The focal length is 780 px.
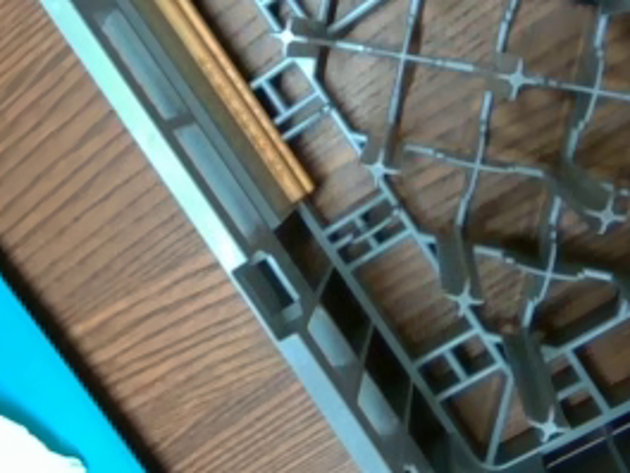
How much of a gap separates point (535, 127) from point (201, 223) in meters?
0.161

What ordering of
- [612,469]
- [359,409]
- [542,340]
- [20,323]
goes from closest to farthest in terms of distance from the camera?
[359,409] < [612,469] < [542,340] < [20,323]

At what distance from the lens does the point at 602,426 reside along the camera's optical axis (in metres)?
0.362

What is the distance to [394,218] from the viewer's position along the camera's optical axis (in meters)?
0.356

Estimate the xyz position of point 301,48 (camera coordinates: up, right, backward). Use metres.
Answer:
(0.083, -0.006, -0.338)

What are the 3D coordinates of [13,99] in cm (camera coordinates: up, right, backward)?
(6.7, -14.8, -36.8)

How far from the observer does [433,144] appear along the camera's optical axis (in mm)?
348

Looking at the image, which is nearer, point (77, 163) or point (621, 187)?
point (621, 187)

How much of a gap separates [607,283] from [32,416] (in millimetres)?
294

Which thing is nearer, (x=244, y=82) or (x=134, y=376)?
(x=244, y=82)

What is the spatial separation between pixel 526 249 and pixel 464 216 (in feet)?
0.103

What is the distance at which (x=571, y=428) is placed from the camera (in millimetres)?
362

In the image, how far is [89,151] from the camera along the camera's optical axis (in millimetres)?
369

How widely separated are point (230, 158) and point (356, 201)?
7.6cm

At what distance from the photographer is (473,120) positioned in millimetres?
342

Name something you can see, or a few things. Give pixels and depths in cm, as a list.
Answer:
- rack (509, 125): 34.1 cm

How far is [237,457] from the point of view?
1.305 feet

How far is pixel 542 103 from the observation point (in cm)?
33.6
